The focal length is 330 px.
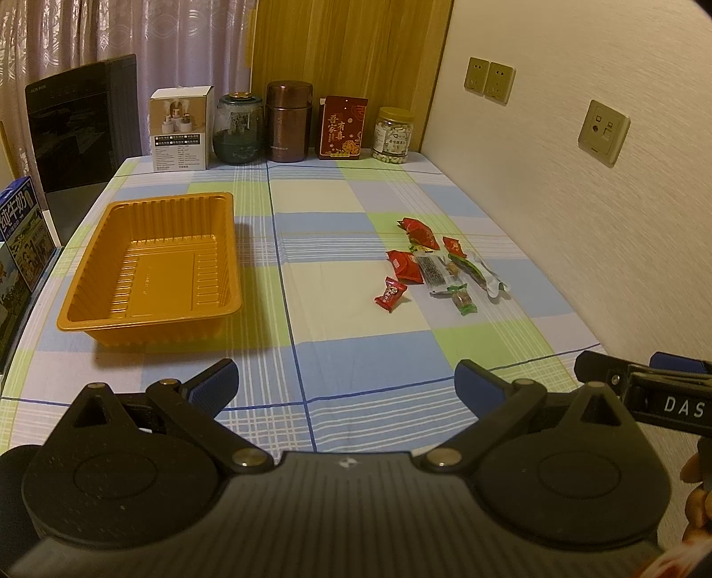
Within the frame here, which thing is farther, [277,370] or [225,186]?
[225,186]

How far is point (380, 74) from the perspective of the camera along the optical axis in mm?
768

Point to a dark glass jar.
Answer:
(236, 129)

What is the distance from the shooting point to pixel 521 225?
60.8cm

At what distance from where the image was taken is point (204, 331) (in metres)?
0.337

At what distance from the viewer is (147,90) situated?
121.4 cm

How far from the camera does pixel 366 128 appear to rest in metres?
0.877

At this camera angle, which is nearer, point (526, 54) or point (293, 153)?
point (526, 54)

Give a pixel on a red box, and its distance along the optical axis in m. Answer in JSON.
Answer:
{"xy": [342, 127], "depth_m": 0.758}

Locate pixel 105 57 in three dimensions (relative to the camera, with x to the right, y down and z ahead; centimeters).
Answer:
(-118.5, -109.6, 101.4)

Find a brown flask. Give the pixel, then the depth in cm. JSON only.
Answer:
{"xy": [287, 120], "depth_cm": 70.7}

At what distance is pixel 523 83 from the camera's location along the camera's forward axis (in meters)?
0.521

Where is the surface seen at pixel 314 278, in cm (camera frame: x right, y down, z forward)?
(-4.5, -0.2, 46.7)

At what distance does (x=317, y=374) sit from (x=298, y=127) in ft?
1.996

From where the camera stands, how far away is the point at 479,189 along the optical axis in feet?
2.378

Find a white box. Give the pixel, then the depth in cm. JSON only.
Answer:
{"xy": [180, 129], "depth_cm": 61.2}

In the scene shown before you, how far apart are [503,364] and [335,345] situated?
218mm

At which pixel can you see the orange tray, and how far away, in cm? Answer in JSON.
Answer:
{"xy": [151, 266], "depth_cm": 43.3}

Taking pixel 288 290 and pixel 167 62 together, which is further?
pixel 167 62

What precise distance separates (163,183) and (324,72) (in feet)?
1.577

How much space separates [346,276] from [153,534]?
449mm

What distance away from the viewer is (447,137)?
32.35 inches

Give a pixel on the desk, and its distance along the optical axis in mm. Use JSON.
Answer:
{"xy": [356, 275], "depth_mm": 483}
